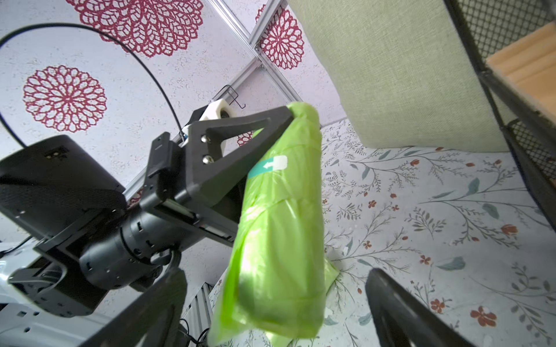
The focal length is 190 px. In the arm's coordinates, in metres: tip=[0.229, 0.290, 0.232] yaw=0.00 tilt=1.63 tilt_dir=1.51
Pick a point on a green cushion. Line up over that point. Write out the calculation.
Green cushion: pixel (389, 48)
Going straight down, the gripper lands at: (276, 280)
Offset right in the image: about 0.202 m
Offset up in the image: about 0.240 m
Image right, in the arm's axes = (cos(yaw), sin(yaw)) = (cos(0.00), sin(0.00)) = (1.000, 0.000)
Image up, in the arm's axes = (-sin(yaw), cos(yaw)) = (0.000, 1.000)
Move = offset right * image right + offset up * image up = 0.202 * (1.000, 0.000) + 0.240 * (0.000, 1.000) = (0.202, 0.240) m
Target = tip + move = (0.229, 0.290) + (0.202, 0.240) = (0.431, 0.530) m
Length of the move = sqrt(0.202^2 + 0.240^2) = 0.314 m
Lined up already (within 0.02 m)? 0.314 >= 0.02, so no
